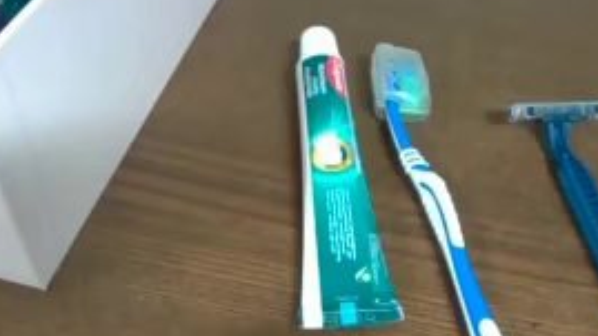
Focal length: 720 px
How much distance separates the camera from the surface at 547,30?
Seen from the camera, the surface at 547,30 lies at a depth of 37.0 cm.

What's the length of the vector from the surface at 70,125 to the surface at 547,30?
The direct distance between the surface at 70,125 and the surface at 547,30 works out to 24.7 cm.

Let me know the depth of the surface at 467,136.
The surface at 467,136 sits 31.4 cm from the camera.

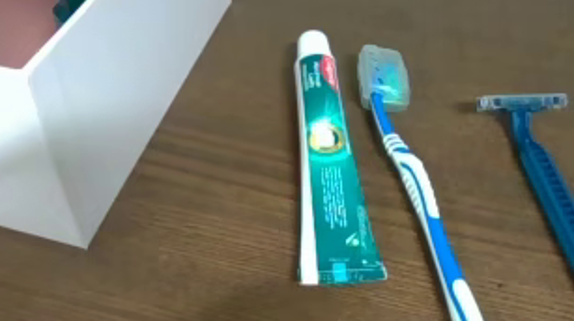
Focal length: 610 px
How much distance separates the camera from the surface at 343,187?
Seen from the camera, the surface at 343,187 lies at a depth of 25.9 cm.

What's the length of the vector from the surface at 139,0 to the surface at 111,288?
The direct distance between the surface at 139,0 and the surface at 111,288 works out to 11.5 cm.

Let me know the depth of the surface at 90,275.
The surface at 90,275 sits 24.1 cm from the camera.

